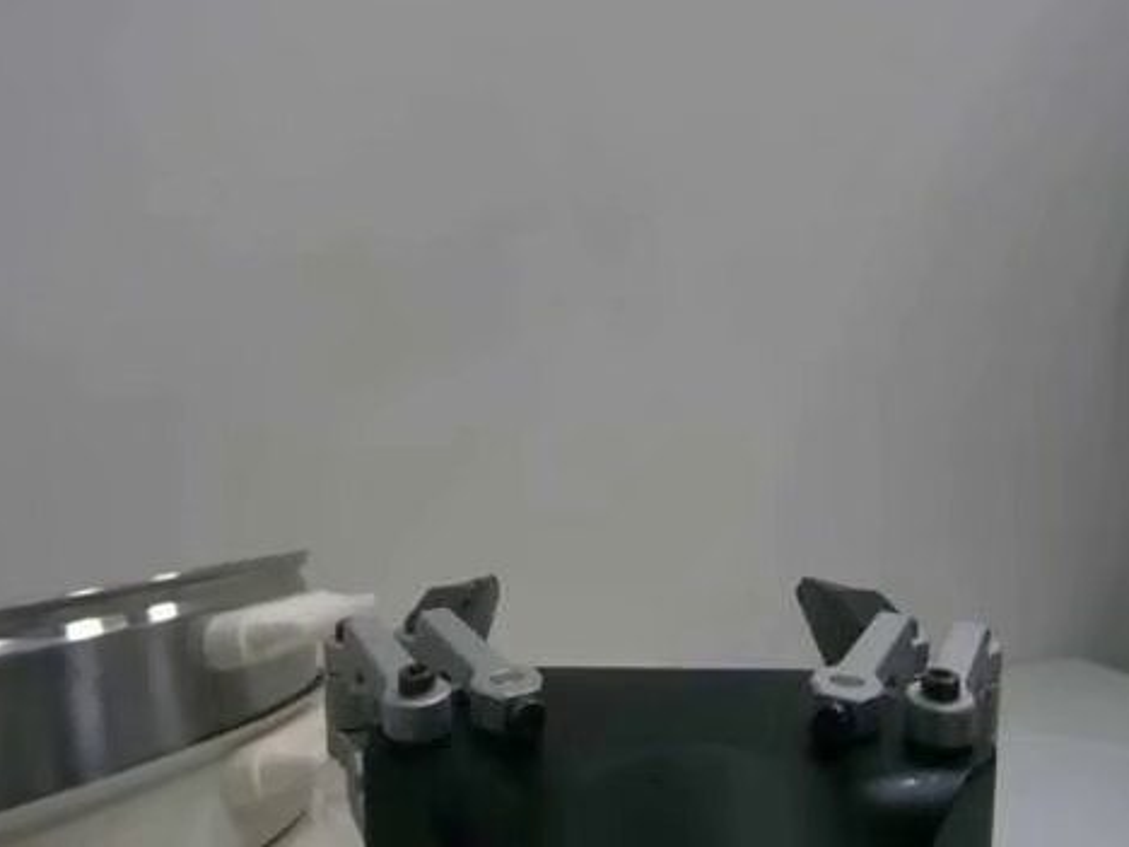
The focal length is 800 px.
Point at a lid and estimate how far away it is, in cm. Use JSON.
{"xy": [3, 703], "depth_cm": 28.5}
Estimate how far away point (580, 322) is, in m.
0.731
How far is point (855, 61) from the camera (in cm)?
77.3
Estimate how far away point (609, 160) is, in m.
0.748
